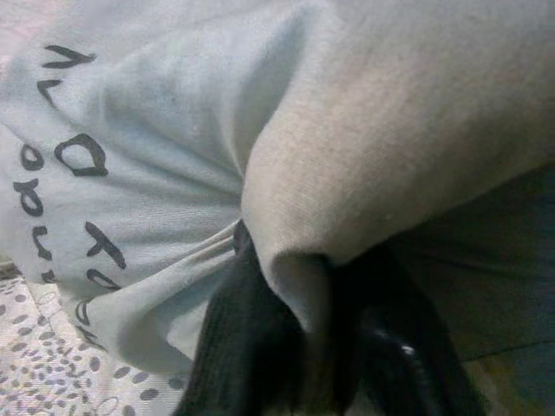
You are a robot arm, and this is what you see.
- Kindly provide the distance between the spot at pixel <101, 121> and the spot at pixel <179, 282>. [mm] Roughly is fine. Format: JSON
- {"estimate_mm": 49}
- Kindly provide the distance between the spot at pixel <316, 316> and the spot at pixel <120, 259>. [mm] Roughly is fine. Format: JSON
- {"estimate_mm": 77}
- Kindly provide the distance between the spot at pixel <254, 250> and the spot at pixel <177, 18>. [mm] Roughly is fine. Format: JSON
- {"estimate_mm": 68}
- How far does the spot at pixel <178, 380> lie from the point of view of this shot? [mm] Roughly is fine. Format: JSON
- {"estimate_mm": 177}
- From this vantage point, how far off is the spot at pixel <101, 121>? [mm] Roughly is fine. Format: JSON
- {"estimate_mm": 93}
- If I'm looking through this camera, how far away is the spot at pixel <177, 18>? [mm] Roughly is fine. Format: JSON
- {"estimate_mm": 92}
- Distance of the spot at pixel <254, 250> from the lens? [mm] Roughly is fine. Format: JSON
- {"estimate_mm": 64}
